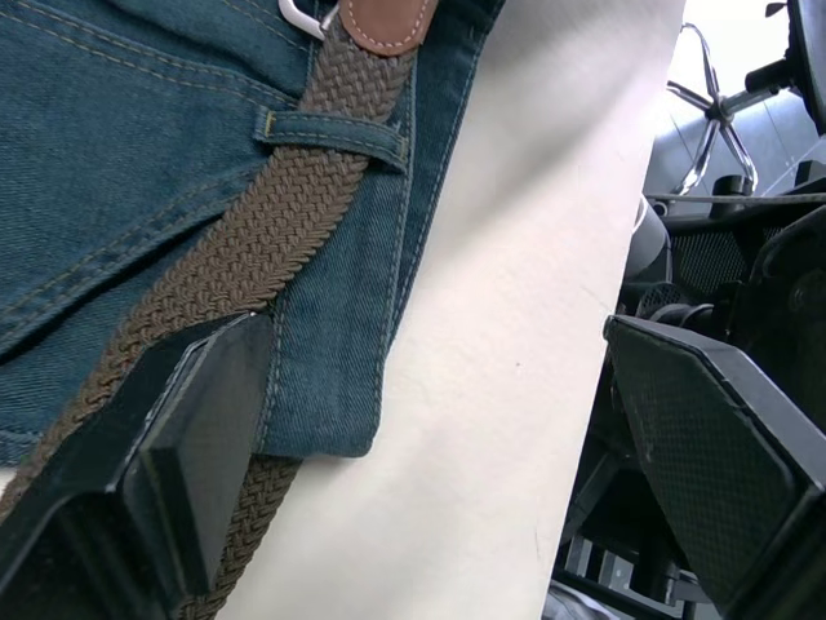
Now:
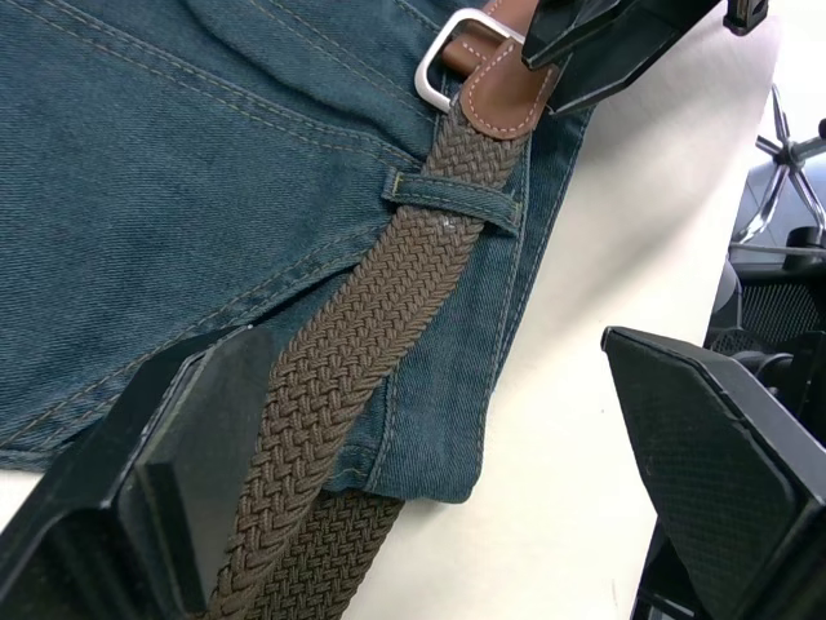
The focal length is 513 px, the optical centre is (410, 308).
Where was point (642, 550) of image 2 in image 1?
[566, 493]
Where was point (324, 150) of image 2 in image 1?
[183, 88]
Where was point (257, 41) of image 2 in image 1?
out of view
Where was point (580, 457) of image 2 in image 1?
[496, 404]
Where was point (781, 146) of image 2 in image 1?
[711, 101]
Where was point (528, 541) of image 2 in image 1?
[445, 495]
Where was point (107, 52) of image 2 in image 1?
out of view
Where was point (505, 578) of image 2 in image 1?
[422, 534]
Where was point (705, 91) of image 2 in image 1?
[609, 22]
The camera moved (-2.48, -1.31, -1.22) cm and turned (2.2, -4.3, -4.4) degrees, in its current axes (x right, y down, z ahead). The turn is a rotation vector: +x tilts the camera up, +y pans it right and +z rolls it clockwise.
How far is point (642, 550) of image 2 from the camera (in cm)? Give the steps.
Match in image 1: (566, 493)
Lens distortion: small
With the camera's turn undone = (566, 493) rotated by (-2.2, 4.3, 4.4) degrees = (596, 534)
Shift in x = 596 − 642 = -46 px
Pixels from centre = 596 − 410 = 186 px
Depth = (focal length × move right − pixels from centre × move ahead) ÷ shift = (513 × (-2.48) − 186 × (-1.22)) ÷ (-46) = (-1272.24 − (-226.92)) ÷ (-46) = -1045.32 ÷ (-46) = 22.7 cm
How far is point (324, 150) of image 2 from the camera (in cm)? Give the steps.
Match in image 1: (183, 88)
Lens distortion: small
With the camera's turn undone = (183, 88) rotated by (-2.2, 4.3, 4.4) degrees = (247, 102)
Shift in x = 247 − 324 = -77 px
Pixels from centre = 247 − 410 = -163 px
Depth = (focal length × move right − pixels from centre × move ahead) ÷ shift = (513 × (-2.48) − (-163) × (-1.22)) ÷ (-77) = (-1272.24 − 198.86) ÷ (-77) = -1471.1 ÷ (-77) = 19.1 cm
